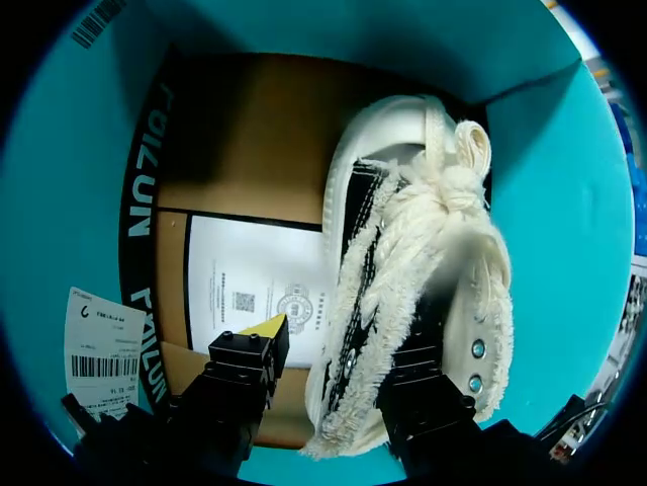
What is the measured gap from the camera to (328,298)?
0.15 metres

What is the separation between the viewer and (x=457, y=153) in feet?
0.25

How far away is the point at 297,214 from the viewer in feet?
0.46

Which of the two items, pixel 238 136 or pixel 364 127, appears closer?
pixel 364 127

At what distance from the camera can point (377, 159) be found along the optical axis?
0.306 ft

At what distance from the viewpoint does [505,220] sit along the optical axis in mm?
109

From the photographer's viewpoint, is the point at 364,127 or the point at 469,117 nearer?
the point at 364,127

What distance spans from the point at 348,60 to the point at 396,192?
0.430ft

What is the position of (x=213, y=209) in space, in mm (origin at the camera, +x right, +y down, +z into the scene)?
(-77, -22, 134)

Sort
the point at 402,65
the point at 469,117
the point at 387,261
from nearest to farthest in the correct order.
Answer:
the point at 387,261, the point at 402,65, the point at 469,117

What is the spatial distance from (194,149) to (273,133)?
0.201 feet

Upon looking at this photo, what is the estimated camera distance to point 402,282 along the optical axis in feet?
0.20

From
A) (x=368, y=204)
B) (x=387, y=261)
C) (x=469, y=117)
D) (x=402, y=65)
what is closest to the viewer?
(x=387, y=261)

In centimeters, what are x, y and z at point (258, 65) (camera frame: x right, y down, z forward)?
(-5.4, -14.1, 12.4)

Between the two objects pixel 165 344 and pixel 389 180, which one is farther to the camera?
pixel 165 344

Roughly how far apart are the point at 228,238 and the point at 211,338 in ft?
0.27

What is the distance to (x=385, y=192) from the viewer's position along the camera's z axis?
0.09 metres

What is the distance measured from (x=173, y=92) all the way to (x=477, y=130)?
8.12 inches

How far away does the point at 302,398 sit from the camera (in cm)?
15.2

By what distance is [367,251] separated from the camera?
84 millimetres

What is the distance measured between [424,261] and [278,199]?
4.09 inches

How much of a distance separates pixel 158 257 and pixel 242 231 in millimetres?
78

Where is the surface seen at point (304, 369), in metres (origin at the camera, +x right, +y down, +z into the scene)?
(-0.016, 0.105, 0.151)
